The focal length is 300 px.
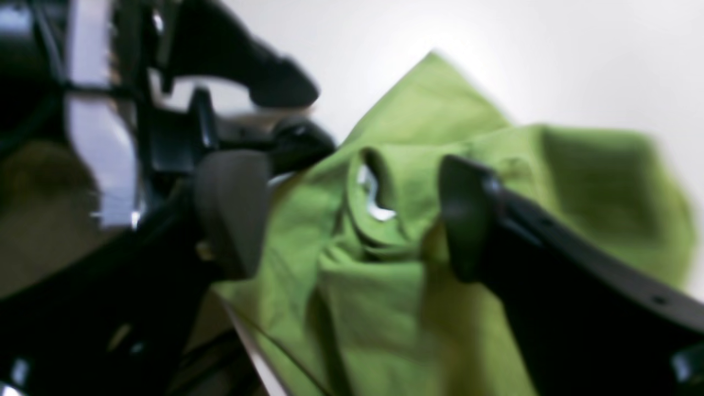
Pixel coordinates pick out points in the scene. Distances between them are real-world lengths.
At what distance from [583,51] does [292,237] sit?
0.703 feet

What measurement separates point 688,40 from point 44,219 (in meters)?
1.431

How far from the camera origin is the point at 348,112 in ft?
0.626

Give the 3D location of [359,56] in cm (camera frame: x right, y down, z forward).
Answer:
(0.5, -9.2, 19.5)

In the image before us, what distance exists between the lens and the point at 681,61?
0.185 metres

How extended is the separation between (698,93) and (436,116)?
0.535ft

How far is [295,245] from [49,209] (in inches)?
48.13

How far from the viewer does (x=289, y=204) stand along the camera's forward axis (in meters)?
0.172

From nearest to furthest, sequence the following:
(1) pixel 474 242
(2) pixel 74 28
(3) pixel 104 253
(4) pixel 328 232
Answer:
(3) pixel 104 253 → (1) pixel 474 242 → (2) pixel 74 28 → (4) pixel 328 232

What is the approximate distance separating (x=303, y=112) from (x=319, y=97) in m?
0.014

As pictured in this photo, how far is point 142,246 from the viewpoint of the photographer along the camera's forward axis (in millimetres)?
61

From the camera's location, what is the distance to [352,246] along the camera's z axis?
15.6 cm

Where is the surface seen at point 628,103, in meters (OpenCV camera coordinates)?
(0.170, -0.058, 0.183)

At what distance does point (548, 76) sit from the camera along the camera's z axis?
0.187 meters

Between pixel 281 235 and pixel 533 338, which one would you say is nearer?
pixel 533 338

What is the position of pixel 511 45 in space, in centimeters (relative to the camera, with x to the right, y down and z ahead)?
(10.1, -9.7, 19.1)

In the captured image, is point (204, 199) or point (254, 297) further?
point (254, 297)

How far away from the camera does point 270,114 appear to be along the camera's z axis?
19.5cm

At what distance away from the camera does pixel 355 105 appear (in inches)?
7.52

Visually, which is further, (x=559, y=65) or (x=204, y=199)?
(x=559, y=65)

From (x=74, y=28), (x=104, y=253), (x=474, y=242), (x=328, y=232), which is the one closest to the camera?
(x=104, y=253)

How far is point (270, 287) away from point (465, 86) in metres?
0.171

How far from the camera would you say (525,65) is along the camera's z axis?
0.619 feet
